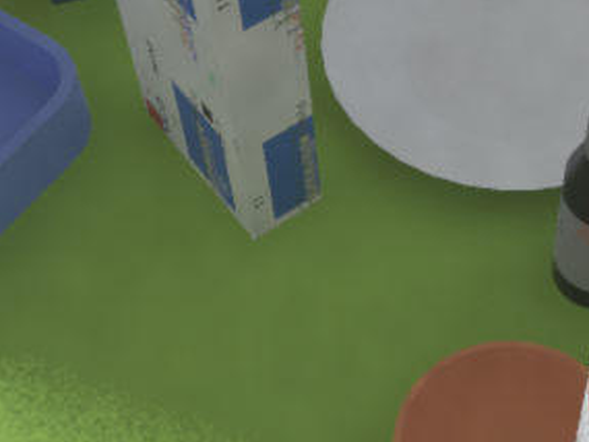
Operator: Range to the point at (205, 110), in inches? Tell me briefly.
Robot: Depth: 25.4 inches.
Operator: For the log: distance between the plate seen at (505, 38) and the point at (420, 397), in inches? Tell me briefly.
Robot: Around 8.9 inches.
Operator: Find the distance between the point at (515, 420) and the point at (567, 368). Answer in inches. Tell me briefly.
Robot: It comes to 1.3 inches.
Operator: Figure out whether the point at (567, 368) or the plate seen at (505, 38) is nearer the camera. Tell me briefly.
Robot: Should be the point at (567, 368).
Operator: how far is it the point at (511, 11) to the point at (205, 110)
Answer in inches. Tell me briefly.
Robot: Estimated: 7.9 inches.
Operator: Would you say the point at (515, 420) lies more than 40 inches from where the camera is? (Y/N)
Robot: N.
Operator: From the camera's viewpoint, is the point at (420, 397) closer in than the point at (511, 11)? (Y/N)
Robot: Y.
